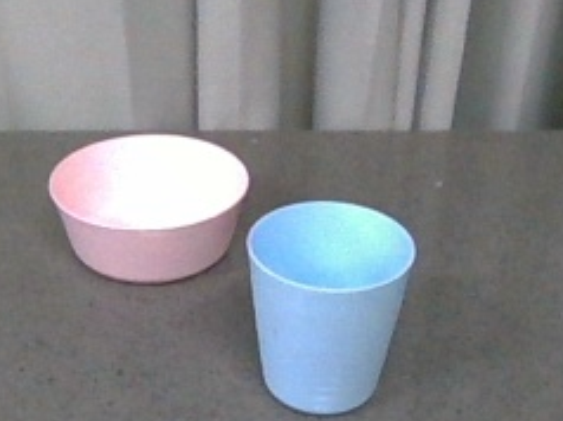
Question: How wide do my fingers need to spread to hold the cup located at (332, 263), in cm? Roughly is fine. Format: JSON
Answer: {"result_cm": 6}

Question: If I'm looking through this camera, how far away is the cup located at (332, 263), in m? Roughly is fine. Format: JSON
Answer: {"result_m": 0.48}

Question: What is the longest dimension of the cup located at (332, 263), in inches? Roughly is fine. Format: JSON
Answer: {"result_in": 4}

